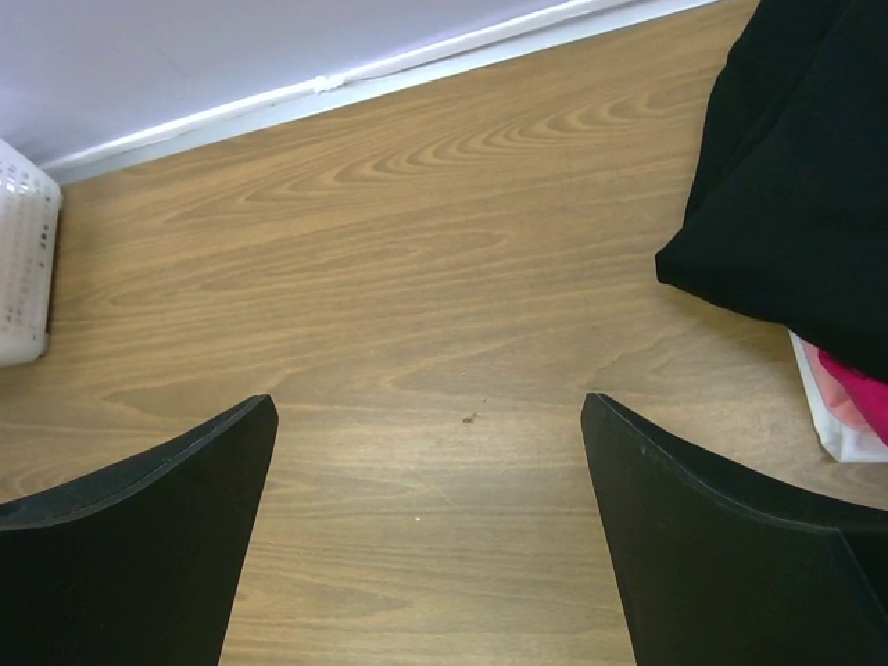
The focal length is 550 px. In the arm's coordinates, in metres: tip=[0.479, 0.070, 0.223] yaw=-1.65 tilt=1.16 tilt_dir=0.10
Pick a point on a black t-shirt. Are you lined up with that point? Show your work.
Black t-shirt: at (805, 153)
Spot straight below the gripper: (566, 444)
Offset right in the picture: about 0.130 m
Offset up in the picture: about 0.118 m
Picture right, in the arm's axes = (cos(yaw), sin(yaw)) = (cos(-1.65), sin(-1.65)) = (-0.079, -0.997)
Picture up, in the arm's axes = (-sin(yaw), cos(yaw)) = (0.997, -0.079)
Move = offset right * picture right + offset up * picture up = 0.130 * (-0.079, -0.997) + 0.118 * (0.997, -0.079) = (0.107, -0.139) m
New position = tip + move = (0.479, 0.070) + (0.107, -0.139) = (0.586, -0.069) m
Length of the move = sqrt(0.107^2 + (-0.139)^2) = 0.175 m
Lined up (within 0.02 m)? 0.175 >= 0.02, so no
